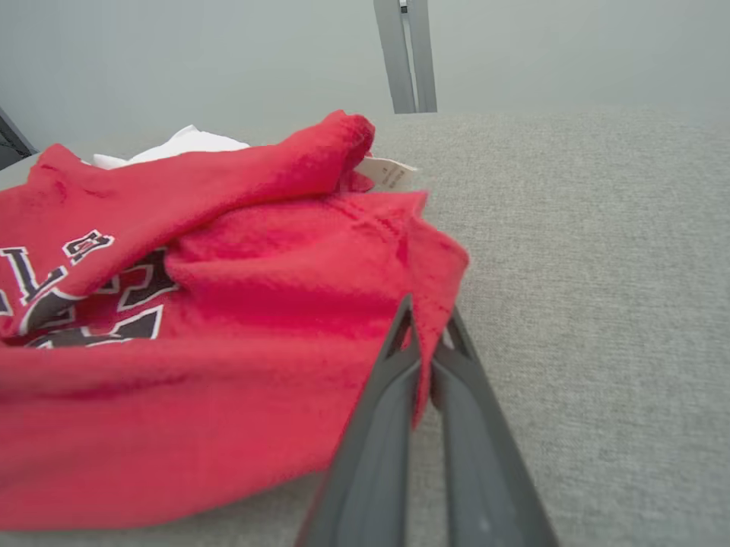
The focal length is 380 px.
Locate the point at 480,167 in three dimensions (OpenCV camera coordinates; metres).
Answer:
(0.075, -0.069, 0.237)

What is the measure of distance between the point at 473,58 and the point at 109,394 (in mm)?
604

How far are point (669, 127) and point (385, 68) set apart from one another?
1.534 feet

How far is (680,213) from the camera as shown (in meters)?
0.171

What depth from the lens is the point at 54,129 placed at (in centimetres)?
94.7

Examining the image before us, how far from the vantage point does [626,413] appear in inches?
4.59

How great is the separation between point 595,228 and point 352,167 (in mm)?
129

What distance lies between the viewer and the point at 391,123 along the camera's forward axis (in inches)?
12.66

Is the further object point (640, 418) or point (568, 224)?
point (568, 224)

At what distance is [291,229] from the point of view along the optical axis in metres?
0.178

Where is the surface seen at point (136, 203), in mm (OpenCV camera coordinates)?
(-118, -36, 208)

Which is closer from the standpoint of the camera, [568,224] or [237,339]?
[237,339]

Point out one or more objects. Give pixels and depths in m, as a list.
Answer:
- red cloth [155,356]: 0.141 m
- small white label [385,173]: 0.226 m

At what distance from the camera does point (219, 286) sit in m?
0.159

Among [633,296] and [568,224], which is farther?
[568,224]

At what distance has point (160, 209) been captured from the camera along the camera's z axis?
0.195 metres

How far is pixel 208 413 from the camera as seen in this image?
136 millimetres

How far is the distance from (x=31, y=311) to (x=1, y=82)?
1.076 meters
